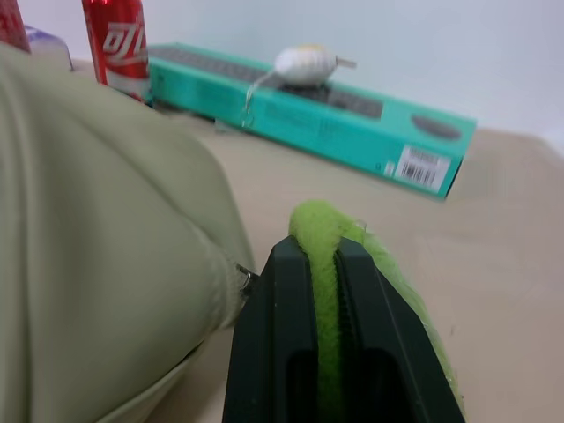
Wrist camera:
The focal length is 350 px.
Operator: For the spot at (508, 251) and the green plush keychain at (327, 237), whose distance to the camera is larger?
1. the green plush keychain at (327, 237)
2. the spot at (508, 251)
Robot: 2
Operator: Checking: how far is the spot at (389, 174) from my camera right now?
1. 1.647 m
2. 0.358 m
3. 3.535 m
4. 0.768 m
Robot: 2
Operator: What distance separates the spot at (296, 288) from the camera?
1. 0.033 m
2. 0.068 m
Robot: 2
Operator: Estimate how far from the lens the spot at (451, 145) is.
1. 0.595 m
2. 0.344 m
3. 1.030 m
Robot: 2
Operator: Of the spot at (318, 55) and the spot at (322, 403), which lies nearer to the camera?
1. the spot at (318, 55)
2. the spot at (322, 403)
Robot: 2
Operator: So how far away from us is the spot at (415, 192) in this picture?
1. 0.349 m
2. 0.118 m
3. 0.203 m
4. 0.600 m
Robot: 1
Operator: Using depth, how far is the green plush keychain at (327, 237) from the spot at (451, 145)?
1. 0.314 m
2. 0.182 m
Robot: 1
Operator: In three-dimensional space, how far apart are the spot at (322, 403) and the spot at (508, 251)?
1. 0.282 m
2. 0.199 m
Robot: 1
